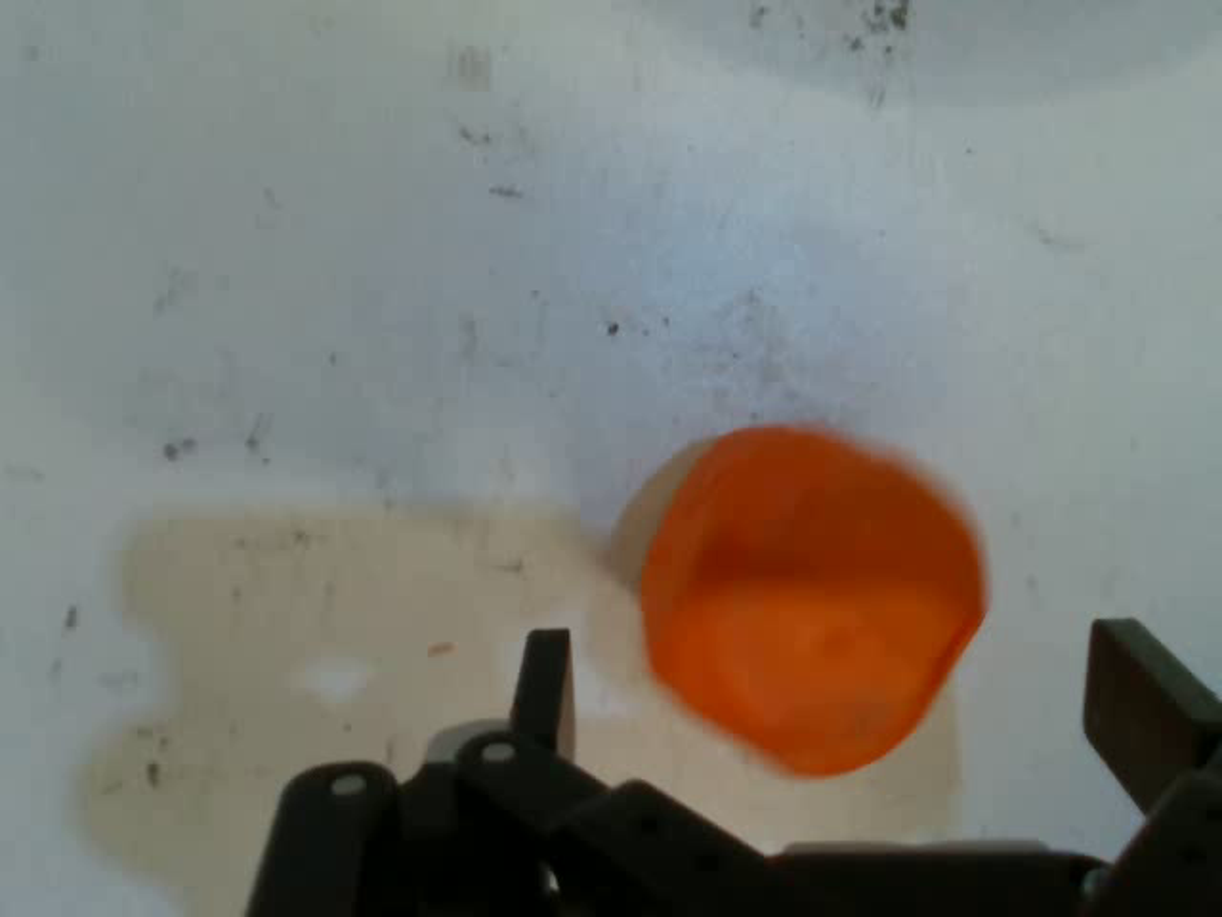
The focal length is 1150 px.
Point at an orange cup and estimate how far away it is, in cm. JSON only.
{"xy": [812, 598], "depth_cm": 21.3}
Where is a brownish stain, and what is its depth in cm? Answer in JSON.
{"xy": [327, 633], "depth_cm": 24.7}
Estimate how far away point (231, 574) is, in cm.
24.4
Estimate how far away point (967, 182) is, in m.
0.25
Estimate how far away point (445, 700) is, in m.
0.25
